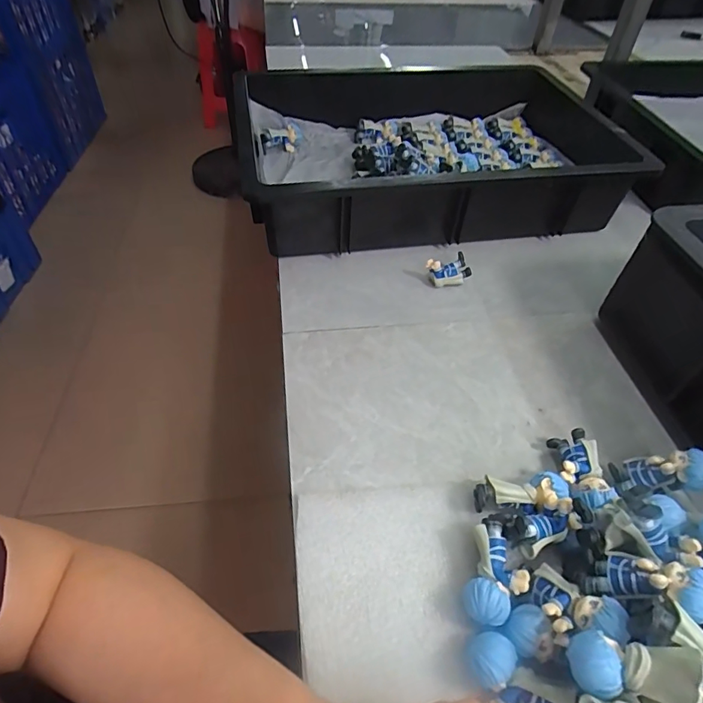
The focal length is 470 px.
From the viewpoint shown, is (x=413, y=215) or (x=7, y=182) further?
(x=7, y=182)

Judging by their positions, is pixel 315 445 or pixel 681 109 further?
pixel 681 109

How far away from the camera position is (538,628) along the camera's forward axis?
26.4 centimetres

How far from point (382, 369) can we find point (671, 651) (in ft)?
0.88

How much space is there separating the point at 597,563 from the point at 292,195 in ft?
1.26

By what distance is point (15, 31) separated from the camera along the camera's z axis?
1743 millimetres

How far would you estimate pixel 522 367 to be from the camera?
0.43 metres

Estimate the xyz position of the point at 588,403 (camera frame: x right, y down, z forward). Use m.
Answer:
(0.207, 0.045, 0.412)

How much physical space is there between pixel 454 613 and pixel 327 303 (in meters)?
0.30

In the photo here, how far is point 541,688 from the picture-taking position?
248 millimetres

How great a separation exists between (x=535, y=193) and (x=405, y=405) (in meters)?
0.29

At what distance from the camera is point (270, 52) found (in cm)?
101.0

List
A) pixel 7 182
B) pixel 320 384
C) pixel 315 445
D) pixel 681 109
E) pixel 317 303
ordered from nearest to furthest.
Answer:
1. pixel 315 445
2. pixel 320 384
3. pixel 317 303
4. pixel 681 109
5. pixel 7 182

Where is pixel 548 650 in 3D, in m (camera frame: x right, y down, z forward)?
(0.109, 0.166, 0.261)

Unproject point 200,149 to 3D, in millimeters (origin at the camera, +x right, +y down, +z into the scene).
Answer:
(-712, -956, 2227)

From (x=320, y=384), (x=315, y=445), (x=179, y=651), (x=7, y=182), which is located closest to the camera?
(x=179, y=651)

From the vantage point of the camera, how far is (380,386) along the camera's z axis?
40.8 centimetres

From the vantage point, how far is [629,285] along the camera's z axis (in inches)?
17.16

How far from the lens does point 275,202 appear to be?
45.5 centimetres

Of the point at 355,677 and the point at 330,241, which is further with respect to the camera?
the point at 330,241

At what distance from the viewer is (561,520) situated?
305 mm

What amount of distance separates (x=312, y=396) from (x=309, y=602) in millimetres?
159

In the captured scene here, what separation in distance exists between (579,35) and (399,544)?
155.3 cm
